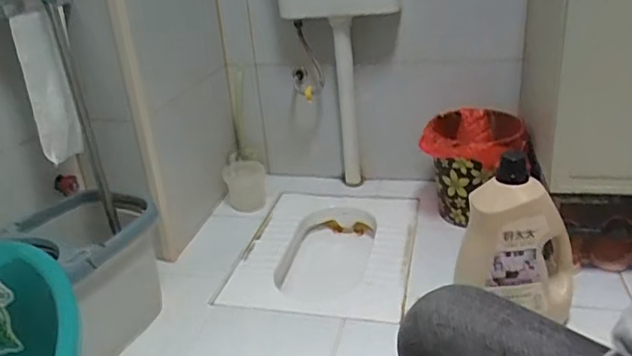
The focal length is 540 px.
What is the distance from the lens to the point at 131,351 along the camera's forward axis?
1109 millimetres

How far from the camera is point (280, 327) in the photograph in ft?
3.92

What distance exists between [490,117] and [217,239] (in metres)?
0.84

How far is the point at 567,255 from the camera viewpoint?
41.67 inches

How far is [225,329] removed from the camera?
3.891 ft

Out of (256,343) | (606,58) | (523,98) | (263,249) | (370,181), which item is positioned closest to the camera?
(606,58)

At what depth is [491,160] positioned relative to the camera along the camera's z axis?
135.9 cm

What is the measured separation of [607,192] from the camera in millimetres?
1113

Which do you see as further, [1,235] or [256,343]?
[256,343]

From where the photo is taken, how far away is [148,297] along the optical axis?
46.28 inches

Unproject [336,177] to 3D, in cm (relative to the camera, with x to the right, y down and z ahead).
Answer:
(6.9, -0.1, 181.2)

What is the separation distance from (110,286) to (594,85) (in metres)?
0.99

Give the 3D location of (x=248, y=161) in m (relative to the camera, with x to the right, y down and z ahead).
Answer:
(-0.207, -0.052, 1.661)

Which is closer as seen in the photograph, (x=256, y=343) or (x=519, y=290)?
(x=519, y=290)

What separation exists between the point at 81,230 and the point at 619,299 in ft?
3.91

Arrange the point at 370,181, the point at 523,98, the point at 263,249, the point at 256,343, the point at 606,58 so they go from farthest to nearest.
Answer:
the point at 370,181, the point at 263,249, the point at 523,98, the point at 256,343, the point at 606,58

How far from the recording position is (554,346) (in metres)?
0.45

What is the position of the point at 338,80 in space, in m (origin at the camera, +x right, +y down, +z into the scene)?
(0.064, -0.283, 1.583)

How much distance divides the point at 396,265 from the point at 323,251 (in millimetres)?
249

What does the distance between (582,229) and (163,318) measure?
924mm

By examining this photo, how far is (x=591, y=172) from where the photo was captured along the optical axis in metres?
1.09

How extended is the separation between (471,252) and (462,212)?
1.444 ft

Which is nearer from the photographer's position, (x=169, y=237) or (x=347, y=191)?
(x=169, y=237)
